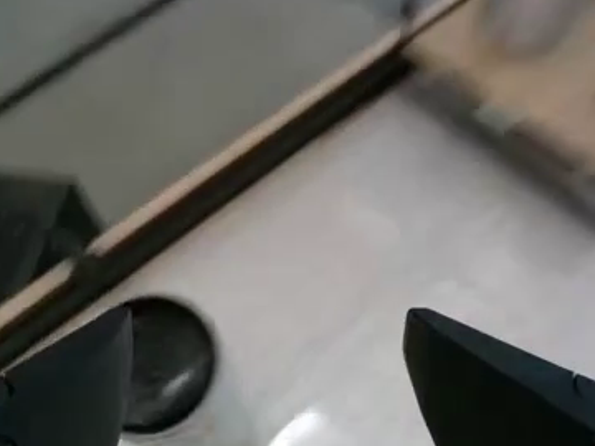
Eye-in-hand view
[request] Could you work out the distance between the point at (x=395, y=243) and the point at (x=15, y=326) in metres?
[reply] 0.311
[request] need distance the point at (x=485, y=273) to the point at (x=210, y=212)
Answer in metres.
[reply] 0.221
[request] Is it the point at (x=395, y=243) or the point at (x=124, y=147) that's closer to the camera?
[reply] point at (x=395, y=243)
[request] Please compare the point at (x=15, y=326) and the point at (x=207, y=205) and say which is nearer to the camera.
[reply] point at (x=15, y=326)
[request] Estimate the real-world distance between the point at (x=207, y=205) and the point at (x=124, y=147). Answer in metres.
[reply] 1.196
